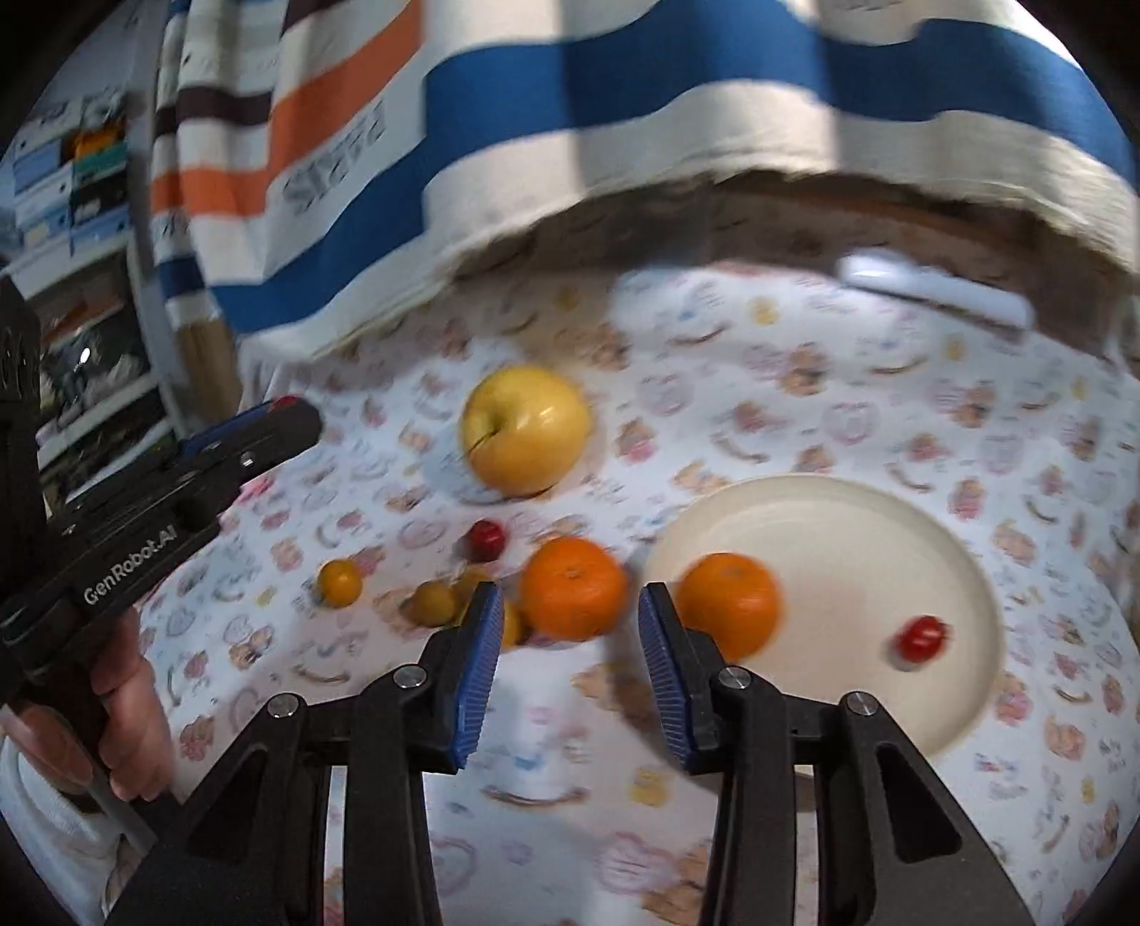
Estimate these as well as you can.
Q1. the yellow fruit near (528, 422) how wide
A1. It measures about 8.6 centimetres.

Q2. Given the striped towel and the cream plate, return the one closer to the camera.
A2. The cream plate, it seems.

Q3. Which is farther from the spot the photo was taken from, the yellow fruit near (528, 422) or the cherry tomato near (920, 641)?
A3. The yellow fruit is further away.

